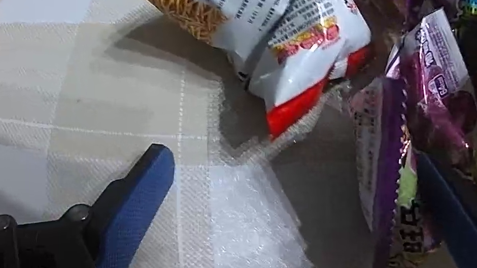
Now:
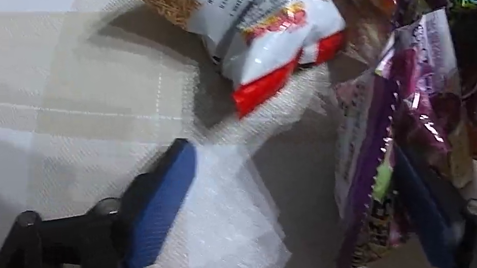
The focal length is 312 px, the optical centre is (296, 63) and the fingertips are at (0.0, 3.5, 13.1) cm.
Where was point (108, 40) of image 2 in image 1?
[126, 54]
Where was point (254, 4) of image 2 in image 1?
[286, 18]
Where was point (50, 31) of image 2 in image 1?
[63, 43]
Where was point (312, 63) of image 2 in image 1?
[341, 77]
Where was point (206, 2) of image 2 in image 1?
[233, 16]
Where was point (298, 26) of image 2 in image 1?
[331, 41]
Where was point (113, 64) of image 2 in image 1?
[131, 78]
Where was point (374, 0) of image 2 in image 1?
[400, 9]
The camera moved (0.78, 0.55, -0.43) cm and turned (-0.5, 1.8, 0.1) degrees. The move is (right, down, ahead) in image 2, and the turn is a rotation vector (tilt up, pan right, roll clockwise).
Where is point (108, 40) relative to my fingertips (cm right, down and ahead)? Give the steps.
Same point in image 1: (126, 54)
Lens distortion: too large to triangulate
Estimated depth ~ 13.2 cm
Right of the camera ~ -9.1 cm
Down from the camera ~ -1.1 cm
Offset = (right, down, depth) - fingertips = (-9.1, -1.1, 13.2) - (0.0, 3.5, 13.1) = (-9.1, -4.6, 0.1) cm
Between the fingers? no
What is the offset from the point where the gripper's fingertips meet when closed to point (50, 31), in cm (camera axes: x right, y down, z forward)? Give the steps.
Same point in image 1: (63, 43)
Lens distortion: too large to triangulate
Estimated depth ~ 12.4 cm
Right of the camera ~ -12.7 cm
Down from the camera ~ -1.6 cm
Offset = (right, down, depth) - fingertips = (-12.7, -1.6, 12.4) - (0.0, 3.5, 13.1) = (-12.7, -5.1, -0.7) cm
Between the fingers? no
